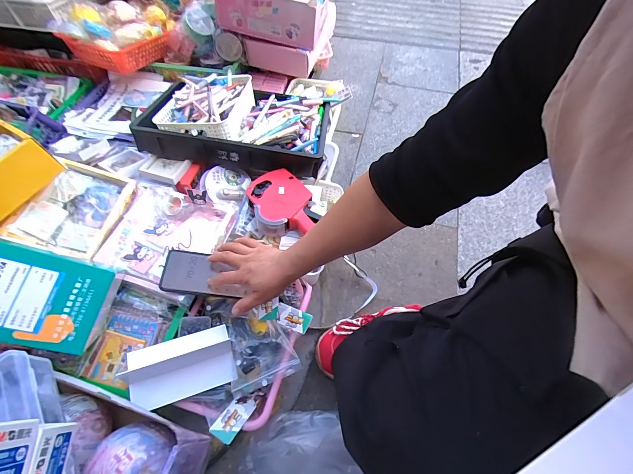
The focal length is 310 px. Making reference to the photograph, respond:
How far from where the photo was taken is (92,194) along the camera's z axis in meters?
0.658

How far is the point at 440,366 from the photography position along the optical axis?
0.761 ft

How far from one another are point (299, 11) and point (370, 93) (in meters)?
0.376

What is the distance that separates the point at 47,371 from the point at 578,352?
1.658 ft

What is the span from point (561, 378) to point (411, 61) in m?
1.236

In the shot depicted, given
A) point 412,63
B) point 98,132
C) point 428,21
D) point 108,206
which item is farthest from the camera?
point 428,21

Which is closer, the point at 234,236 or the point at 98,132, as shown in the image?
the point at 234,236

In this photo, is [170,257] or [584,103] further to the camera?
[170,257]

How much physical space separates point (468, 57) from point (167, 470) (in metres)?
1.460

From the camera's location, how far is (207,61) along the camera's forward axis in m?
0.929

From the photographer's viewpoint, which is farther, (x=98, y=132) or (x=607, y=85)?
(x=98, y=132)

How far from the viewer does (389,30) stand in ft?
4.219

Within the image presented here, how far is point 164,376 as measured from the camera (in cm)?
50.9

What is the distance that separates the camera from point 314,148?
0.749 m

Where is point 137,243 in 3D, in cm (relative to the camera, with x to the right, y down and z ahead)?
(-34.2, 1.3, 59.2)

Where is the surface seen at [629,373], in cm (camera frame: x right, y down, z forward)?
(19.8, 8.6, 19.7)

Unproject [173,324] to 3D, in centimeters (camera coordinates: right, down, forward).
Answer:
(-26.0, 15.9, 56.3)

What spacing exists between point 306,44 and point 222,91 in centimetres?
28.3

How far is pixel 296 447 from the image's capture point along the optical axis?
0.454 meters

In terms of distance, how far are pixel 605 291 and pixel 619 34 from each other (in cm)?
16.0

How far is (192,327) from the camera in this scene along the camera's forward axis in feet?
1.855

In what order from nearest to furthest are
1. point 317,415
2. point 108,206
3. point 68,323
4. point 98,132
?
point 68,323 → point 317,415 → point 108,206 → point 98,132

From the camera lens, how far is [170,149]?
71.7cm
